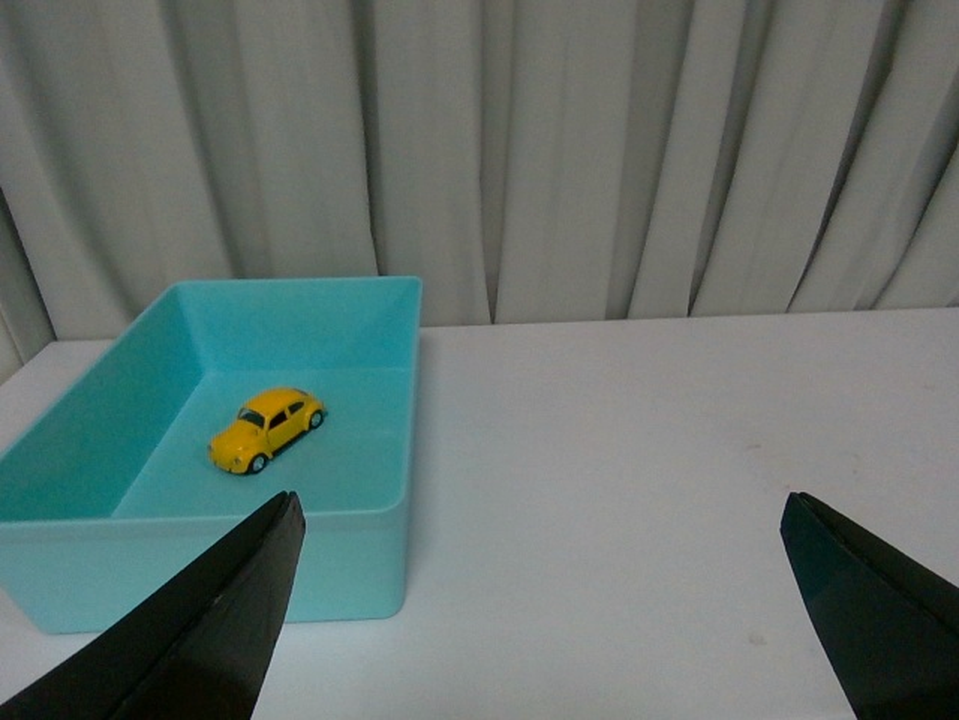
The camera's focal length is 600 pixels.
Q1. How far laterally do the gripper fingers have to travel to be aligned with the yellow beetle toy located at (265, 428)?
A1. Left: 0.170 m

Q2. Measured only along the gripper's pointing direction, how far away from the fingertips is the yellow beetle toy located at (265, 428)?
A2. ~0.293 m

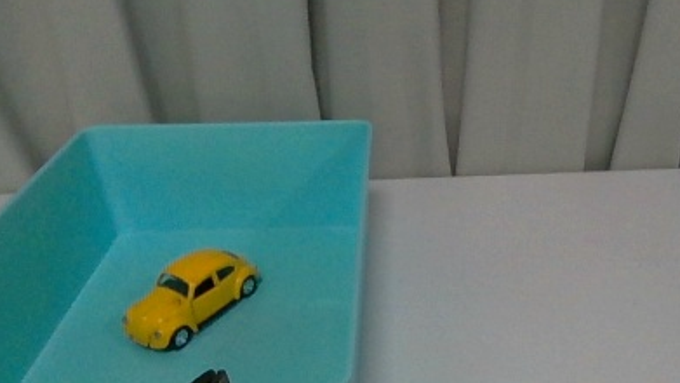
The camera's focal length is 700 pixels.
Q3. How far laterally do the gripper fingers have to travel to be aligned with the yellow beetle toy located at (190, 296)?
A3. Left: 0.171 m

Q4. Measured only along the gripper's pointing direction, how far away from the fingertips is the yellow beetle toy located at (190, 296)?
A4. ~0.295 m

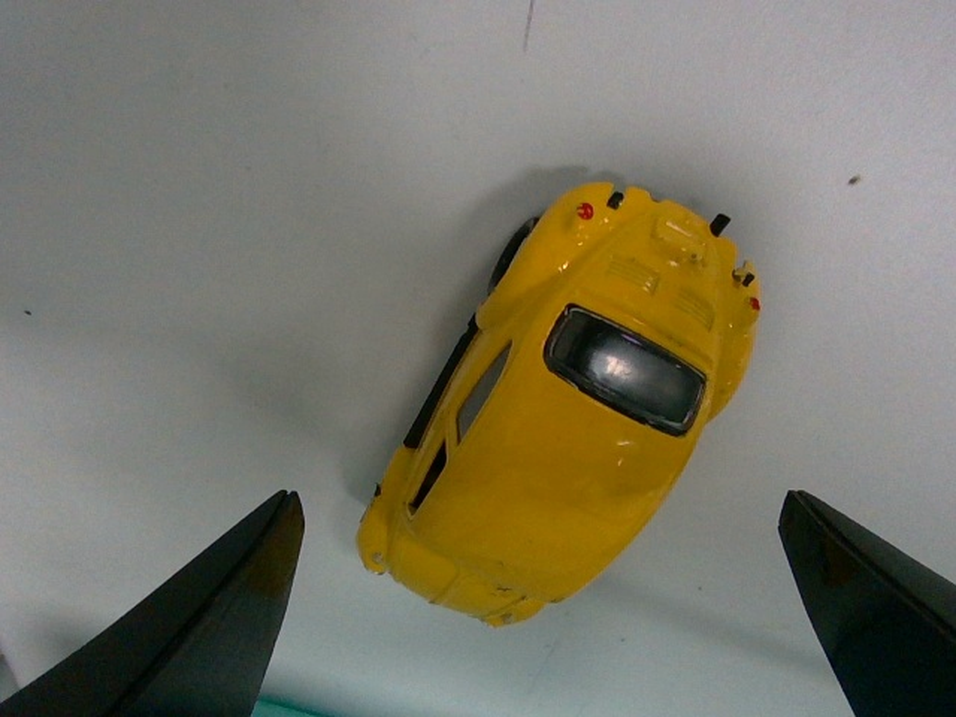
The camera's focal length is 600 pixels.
Q5. How far laterally do the gripper fingers have to travel to be aligned with the yellow beetle toy?
A5. Right: 0.006 m

